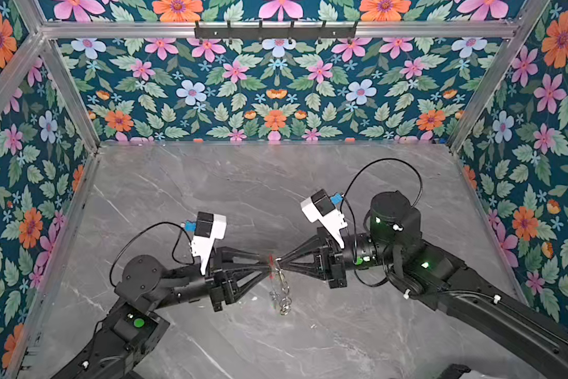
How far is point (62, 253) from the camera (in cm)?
102.0
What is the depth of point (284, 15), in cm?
93.9
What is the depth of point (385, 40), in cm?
99.4
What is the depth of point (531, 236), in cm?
94.2
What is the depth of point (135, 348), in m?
0.56
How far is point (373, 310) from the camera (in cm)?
89.3
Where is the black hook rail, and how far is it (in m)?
(323, 32), 0.938 m
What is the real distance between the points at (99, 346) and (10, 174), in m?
0.55
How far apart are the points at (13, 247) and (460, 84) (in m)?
1.26
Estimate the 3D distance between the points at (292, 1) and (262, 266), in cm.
64.5
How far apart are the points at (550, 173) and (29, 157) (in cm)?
125.4
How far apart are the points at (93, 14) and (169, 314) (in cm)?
75.4
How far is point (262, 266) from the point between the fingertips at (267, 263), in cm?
2.3
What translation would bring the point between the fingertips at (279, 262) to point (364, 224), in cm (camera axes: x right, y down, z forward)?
13.7, -6.7, -2.4
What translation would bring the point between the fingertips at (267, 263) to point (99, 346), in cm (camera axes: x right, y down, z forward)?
-24.3, 9.7, -9.1
